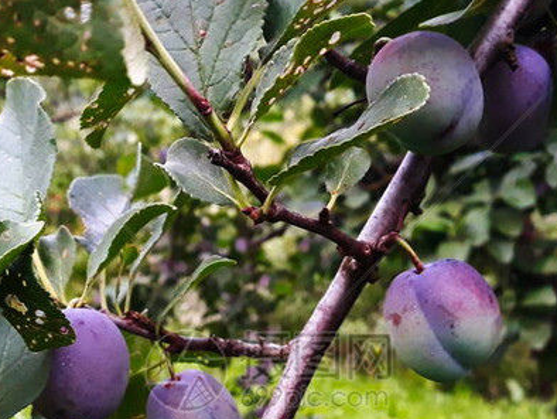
- What's the distance to the tree branch at x=197, y=343 from the camera position, in cm? Just the number.
= 44.3
